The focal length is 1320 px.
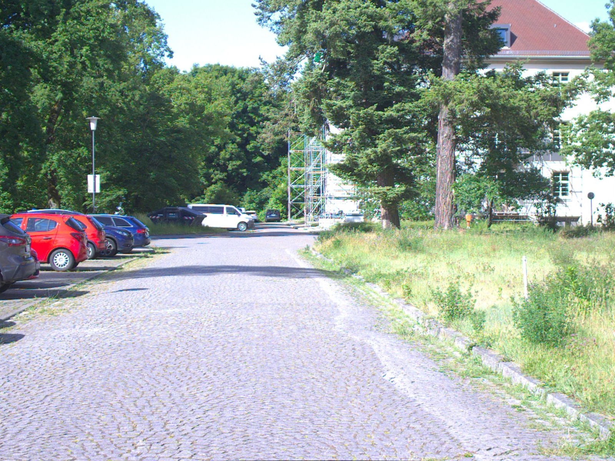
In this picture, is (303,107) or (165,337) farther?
(303,107)

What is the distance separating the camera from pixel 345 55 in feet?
181

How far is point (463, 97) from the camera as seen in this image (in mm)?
50887

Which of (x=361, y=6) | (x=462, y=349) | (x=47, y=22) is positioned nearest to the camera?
(x=462, y=349)

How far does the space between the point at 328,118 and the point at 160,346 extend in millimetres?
42866

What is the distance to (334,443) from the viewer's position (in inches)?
340

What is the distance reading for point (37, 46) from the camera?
62.1 metres

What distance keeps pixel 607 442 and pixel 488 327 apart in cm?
629

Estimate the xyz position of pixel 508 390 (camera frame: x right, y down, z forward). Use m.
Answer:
(1.79, 1.42, 11.69)

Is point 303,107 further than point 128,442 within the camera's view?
Yes

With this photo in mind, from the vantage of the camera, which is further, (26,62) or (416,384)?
(26,62)

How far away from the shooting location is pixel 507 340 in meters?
14.1

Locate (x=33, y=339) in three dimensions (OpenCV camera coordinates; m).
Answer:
(-3.40, 1.35, 16.39)

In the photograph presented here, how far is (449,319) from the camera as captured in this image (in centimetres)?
1773

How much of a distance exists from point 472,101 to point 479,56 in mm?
9457

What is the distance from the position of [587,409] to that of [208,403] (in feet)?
9.60

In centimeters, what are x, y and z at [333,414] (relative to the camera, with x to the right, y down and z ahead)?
(19, 136, 985)

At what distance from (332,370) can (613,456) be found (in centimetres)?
443

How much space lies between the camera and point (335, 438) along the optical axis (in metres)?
8.88

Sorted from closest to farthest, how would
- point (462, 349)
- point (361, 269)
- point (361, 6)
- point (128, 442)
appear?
point (128, 442), point (462, 349), point (361, 269), point (361, 6)

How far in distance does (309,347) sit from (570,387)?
177 inches

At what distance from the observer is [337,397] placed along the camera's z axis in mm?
10814

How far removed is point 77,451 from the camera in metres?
8.39
